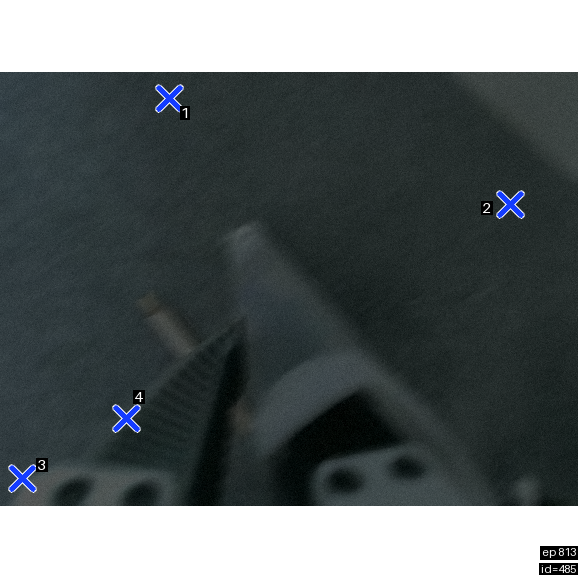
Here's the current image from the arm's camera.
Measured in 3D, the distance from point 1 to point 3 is 272 millimetres.
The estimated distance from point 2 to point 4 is 345 millimetres.
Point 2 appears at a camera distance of 336 millimetres.
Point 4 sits 88 millimetres from the camera.
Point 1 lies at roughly 302 millimetres from the camera.
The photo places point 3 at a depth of 246 millimetres.
